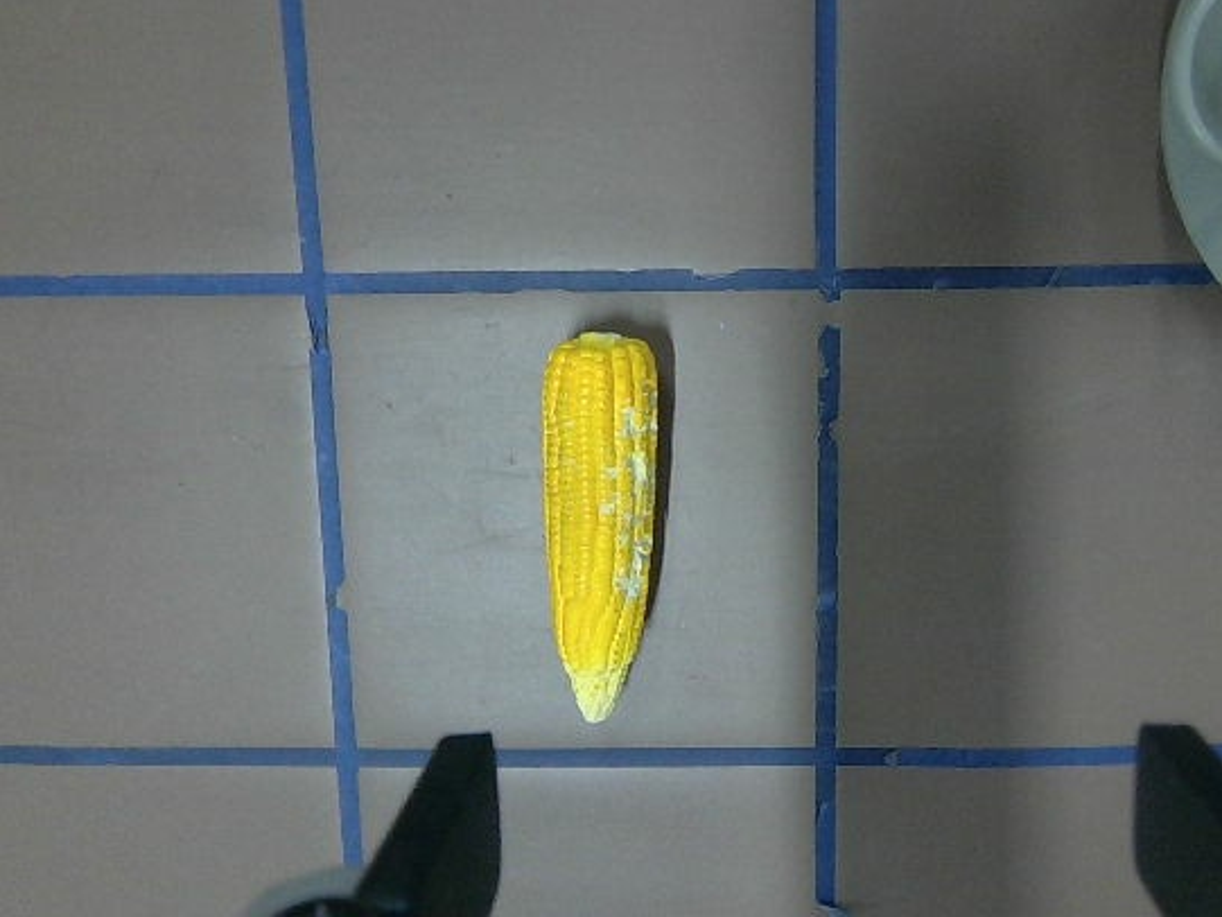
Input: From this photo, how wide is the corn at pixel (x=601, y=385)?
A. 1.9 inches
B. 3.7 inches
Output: A. 1.9 inches
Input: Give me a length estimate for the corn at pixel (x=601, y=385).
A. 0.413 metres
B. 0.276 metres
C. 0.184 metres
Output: C. 0.184 metres
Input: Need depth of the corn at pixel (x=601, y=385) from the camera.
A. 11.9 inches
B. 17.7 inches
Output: B. 17.7 inches
